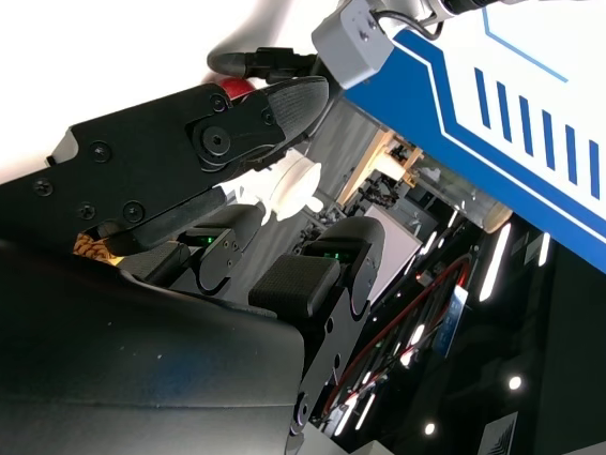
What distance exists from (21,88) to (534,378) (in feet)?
11.388

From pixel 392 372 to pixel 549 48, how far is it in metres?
4.198

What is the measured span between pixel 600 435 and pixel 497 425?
76.1cm

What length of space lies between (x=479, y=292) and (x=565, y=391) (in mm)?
1920

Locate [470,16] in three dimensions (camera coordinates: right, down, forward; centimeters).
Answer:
(38.3, -48.2, 94.6)

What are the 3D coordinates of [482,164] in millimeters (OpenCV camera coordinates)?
(486, -171, 1133)

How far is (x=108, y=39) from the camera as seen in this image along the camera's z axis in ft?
0.851

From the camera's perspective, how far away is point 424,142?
119.9 centimetres

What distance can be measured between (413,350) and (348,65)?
4.630 m

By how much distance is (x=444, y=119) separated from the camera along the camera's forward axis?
3.692 ft

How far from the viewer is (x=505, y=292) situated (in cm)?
420.2

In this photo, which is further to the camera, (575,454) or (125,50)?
(575,454)

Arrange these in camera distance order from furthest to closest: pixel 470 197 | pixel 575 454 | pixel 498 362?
pixel 498 362 → pixel 575 454 → pixel 470 197

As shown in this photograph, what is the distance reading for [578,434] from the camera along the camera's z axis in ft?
7.712

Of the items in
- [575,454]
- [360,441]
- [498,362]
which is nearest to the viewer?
[575,454]

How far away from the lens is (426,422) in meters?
3.646

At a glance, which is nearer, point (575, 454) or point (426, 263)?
point (575, 454)

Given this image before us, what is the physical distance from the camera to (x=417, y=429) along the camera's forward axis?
368.1 centimetres

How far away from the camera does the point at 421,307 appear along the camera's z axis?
16.479ft

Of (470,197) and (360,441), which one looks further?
(360,441)

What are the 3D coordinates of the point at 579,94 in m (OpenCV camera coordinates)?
(0.610, -0.293, 0.910)

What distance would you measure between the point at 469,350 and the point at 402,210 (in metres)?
2.353

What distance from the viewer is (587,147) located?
3.150 ft
